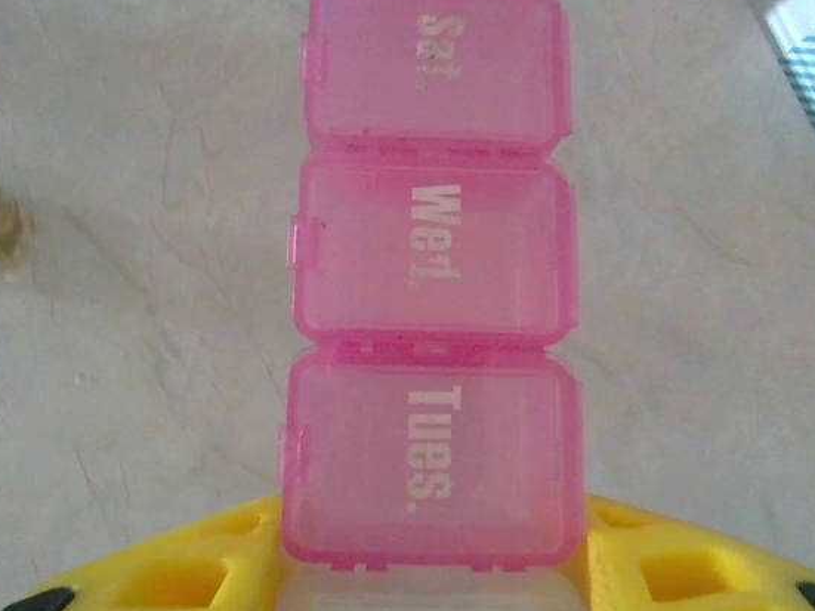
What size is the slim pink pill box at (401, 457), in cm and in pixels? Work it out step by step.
Physical size ≈ 3.8 cm
Opposite edges: (281, 457), (580, 457)
Apparent size = 580 − 281 = 299 px
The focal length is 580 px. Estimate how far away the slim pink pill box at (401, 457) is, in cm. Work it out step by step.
Distance = focal length × physical size ÷ apparent size = 580 × 3.8 ÷ 299 = 7.4 cm
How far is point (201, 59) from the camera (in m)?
0.361
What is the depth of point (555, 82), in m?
0.079
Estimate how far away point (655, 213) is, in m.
0.396
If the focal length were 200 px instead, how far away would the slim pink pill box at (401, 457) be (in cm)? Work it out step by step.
Distance = focal length × physical size ÷ apparent size = 200 × 3.8 ÷ 299 = 2.5 cm
